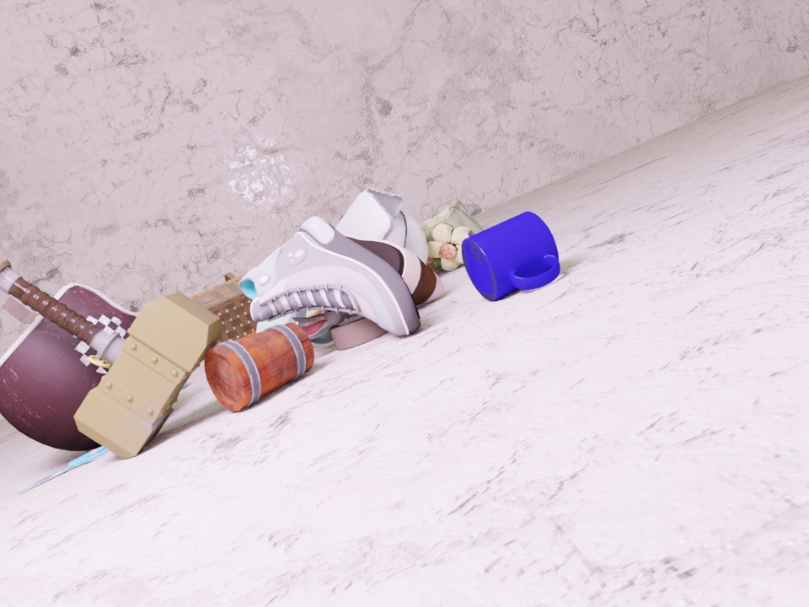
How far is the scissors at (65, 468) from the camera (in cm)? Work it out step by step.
Edges: (18, 492), (106, 448)
Actual size parallel to the image plane: about 12.8 cm
Size in pixels = sqrt((106 - 18)^2 + (492 - 448)^2) = 98 px
Focal length: about 770 px
Distance = focal length * actual size / size in pixels = 770 * 12.8 / 98 = 100.6 cm
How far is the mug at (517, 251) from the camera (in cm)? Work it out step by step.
Edges: (469, 278), (554, 239)
Actual size parallel to the image plane: about 10.8 cm
Size in pixels = sqrt((554 - 469)^2 + (278 - 239)^2) = 94 px
Distance = focal length * actual size / size in pixels = 770 * 10.8 / 94 = 88.5 cm
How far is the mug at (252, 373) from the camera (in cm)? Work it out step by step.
Edges: (210, 389), (305, 333)
Actual size parallel to the image plane: about 13.4 cm
Size in pixels = sqrt((305 - 210)^2 + (389 - 333)^2) = 110 px
Distance = focal length * actual size / size in pixels = 770 * 13.4 / 110 = 93.8 cm
